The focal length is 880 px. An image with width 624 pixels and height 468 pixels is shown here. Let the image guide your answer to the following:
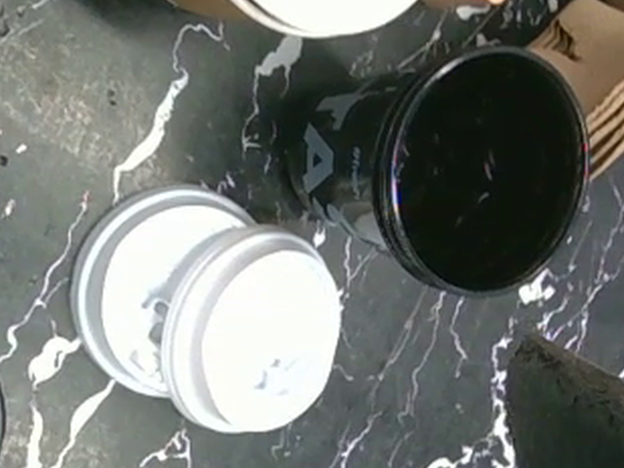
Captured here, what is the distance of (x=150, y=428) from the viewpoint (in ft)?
1.23

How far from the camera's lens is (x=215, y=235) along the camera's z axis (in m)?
0.35

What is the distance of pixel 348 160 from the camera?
33.3 centimetres

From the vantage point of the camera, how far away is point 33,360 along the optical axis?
1.131 feet

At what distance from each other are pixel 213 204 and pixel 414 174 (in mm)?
83

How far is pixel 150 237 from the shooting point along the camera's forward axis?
0.34m

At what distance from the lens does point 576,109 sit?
322 millimetres

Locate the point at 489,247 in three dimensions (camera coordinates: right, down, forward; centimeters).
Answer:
(6.6, 0.5, 33.2)

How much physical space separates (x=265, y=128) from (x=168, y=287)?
0.09 metres

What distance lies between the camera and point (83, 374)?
0.36 m

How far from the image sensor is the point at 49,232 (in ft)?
1.12

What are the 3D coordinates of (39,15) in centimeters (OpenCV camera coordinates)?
(-10.4, -8.3, 32.6)

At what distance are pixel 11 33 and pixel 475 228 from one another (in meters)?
0.19

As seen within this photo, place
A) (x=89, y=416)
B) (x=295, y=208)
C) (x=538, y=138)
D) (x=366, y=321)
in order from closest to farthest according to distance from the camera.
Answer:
(x=538, y=138), (x=89, y=416), (x=295, y=208), (x=366, y=321)

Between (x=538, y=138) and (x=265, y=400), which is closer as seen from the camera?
(x=538, y=138)

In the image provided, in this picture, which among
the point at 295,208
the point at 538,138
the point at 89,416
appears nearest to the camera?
the point at 538,138

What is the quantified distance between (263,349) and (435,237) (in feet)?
0.28

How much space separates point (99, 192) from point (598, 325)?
0.978 ft

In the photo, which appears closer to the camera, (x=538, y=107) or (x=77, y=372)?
(x=538, y=107)

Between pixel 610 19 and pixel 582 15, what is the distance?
0.01 metres

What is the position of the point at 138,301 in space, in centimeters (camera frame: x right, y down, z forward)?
(-6.9, 2.7, 34.0)

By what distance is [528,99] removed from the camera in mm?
326

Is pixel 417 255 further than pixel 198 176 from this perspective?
No
